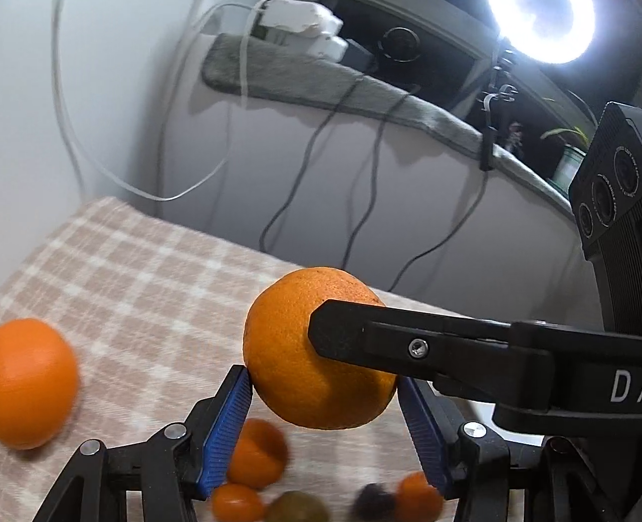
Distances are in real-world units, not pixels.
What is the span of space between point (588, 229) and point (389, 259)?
1.352 feet

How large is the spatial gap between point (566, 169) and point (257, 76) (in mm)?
623

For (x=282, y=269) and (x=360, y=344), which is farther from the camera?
(x=282, y=269)

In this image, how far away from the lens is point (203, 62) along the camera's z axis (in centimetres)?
33.1

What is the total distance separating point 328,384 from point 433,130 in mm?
388

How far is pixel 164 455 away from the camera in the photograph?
0.191 ft

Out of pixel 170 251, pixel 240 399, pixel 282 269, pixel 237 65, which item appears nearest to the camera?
pixel 240 399

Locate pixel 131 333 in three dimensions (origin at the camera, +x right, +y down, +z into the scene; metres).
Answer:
(-0.132, 0.047, 0.181)

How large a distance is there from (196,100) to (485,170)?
42.0 centimetres

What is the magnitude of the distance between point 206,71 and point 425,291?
51.6 centimetres

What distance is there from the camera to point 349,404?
10.2 cm

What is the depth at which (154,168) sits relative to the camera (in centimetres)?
42.4

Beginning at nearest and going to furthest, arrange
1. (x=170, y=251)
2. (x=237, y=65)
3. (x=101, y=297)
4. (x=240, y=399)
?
(x=240, y=399) → (x=101, y=297) → (x=170, y=251) → (x=237, y=65)

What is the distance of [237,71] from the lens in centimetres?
34.2

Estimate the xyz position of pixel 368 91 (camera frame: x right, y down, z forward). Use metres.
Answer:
(0.061, -0.226, 0.361)

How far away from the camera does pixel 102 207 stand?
26.0 cm

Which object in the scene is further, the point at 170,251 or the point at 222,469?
the point at 170,251

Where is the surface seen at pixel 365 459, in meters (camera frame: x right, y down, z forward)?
(0.029, 0.129, 0.170)

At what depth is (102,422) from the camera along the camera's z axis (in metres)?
0.13

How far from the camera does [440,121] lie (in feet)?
1.23

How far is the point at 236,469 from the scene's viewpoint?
12.3cm

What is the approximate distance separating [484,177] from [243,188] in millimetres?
374

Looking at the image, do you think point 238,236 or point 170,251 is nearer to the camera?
point 170,251
